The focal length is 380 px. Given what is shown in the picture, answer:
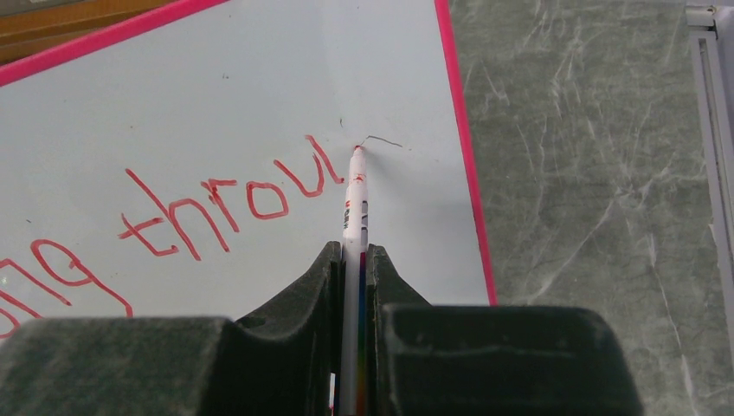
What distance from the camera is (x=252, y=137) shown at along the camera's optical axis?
17.4 centimetres

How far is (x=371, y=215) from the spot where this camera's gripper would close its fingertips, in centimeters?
6.5

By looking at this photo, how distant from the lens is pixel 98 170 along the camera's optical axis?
0.549 ft

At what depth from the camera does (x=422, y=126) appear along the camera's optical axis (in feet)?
0.62

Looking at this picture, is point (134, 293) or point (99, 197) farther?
point (134, 293)

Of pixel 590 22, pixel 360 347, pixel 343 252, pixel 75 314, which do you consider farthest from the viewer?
pixel 590 22

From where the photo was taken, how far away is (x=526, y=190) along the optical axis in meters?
0.38

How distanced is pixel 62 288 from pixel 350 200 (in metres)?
0.17

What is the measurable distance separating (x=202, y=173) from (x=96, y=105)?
1.92 inches

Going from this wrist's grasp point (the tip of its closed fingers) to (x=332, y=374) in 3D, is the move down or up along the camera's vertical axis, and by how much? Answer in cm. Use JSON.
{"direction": "down", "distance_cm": 2.9}

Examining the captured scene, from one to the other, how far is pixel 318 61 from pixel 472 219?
5.10 inches

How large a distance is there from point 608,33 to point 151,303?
516mm

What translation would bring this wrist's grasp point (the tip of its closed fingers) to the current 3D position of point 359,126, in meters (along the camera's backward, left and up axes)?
(-0.034, 0.001, 0.058)

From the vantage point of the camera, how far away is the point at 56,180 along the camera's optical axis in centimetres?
16.6

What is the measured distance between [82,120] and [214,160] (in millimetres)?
53

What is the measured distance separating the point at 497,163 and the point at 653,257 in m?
0.17

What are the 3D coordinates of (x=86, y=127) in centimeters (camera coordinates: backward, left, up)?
(-15.7, 12.1, 3.3)

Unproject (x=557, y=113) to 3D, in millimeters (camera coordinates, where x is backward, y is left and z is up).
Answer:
(-402, -198, 99)

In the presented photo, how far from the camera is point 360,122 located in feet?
0.60

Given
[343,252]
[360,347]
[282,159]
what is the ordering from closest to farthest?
[360,347] → [343,252] → [282,159]

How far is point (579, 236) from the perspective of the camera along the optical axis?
0.36m

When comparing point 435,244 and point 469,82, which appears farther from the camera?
point 469,82

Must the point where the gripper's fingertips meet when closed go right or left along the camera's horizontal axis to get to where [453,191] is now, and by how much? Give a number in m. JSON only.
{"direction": "right", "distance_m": 0.051}

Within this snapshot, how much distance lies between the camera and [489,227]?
1.215 ft

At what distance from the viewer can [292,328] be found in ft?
0.23

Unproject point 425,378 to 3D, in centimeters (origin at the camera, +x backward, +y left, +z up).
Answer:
(-3.1, -0.4, -1.4)
